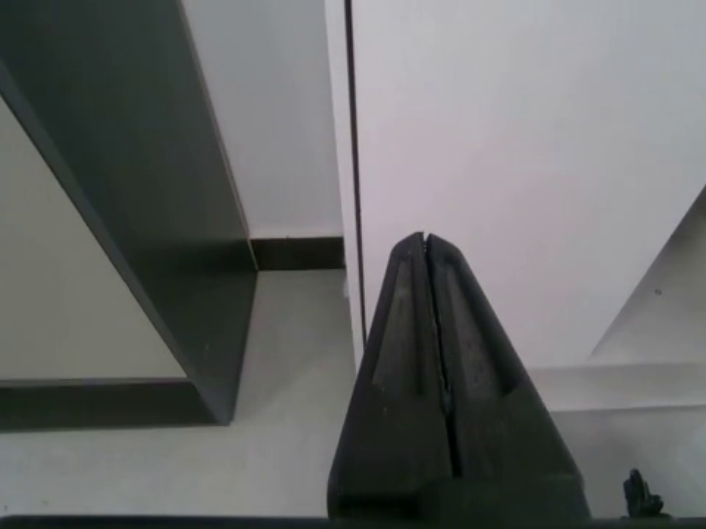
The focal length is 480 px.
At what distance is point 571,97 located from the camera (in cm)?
23.9

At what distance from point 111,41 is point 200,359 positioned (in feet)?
0.923

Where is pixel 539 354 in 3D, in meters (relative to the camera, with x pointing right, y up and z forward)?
(0.175, -0.085, 0.442)

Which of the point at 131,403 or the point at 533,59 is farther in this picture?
the point at 131,403

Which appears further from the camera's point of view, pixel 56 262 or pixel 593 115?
pixel 56 262

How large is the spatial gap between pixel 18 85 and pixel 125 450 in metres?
0.438

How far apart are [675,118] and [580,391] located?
38.3 centimetres

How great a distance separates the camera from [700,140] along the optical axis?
0.843 ft

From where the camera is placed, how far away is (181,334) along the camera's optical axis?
43.5cm

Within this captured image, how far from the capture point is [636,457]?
0.519 meters

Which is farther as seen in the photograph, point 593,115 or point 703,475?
point 703,475

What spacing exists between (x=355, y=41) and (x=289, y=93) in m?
0.302

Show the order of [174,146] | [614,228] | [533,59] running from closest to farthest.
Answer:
[533,59], [614,228], [174,146]

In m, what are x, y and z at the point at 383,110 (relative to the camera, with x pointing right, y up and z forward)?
(0.016, 0.079, 0.249)

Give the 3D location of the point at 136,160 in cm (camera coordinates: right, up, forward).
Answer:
(-15.8, 7.6, 36.3)

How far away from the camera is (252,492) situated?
51.5cm

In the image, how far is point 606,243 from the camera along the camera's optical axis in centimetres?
32.3

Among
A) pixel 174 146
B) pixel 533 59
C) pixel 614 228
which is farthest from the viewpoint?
pixel 174 146

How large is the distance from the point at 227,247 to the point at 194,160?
12.5cm

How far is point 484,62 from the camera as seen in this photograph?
227 millimetres

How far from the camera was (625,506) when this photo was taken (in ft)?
1.597

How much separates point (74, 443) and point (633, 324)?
628mm

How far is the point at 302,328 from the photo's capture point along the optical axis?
2.128 feet
